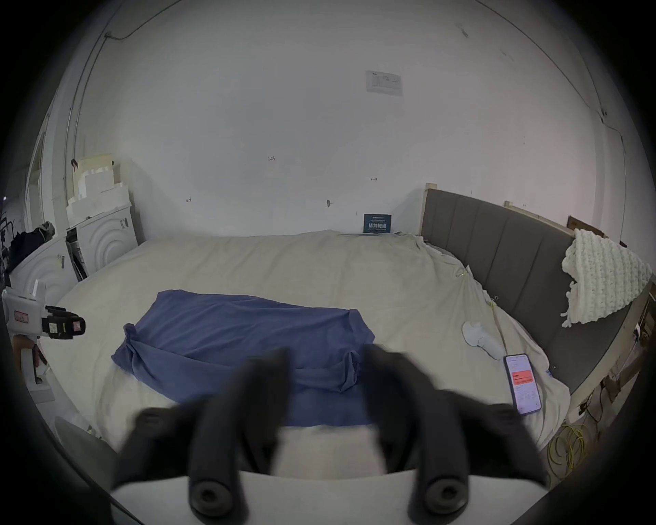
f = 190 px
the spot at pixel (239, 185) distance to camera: 107.8 centimeters.
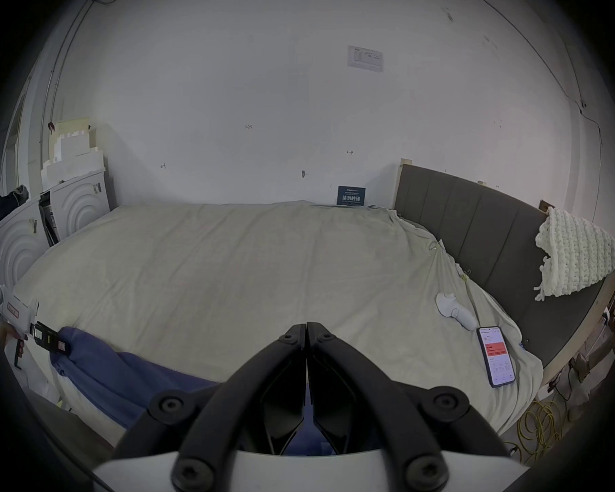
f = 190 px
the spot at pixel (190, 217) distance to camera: 85.1 centimeters.
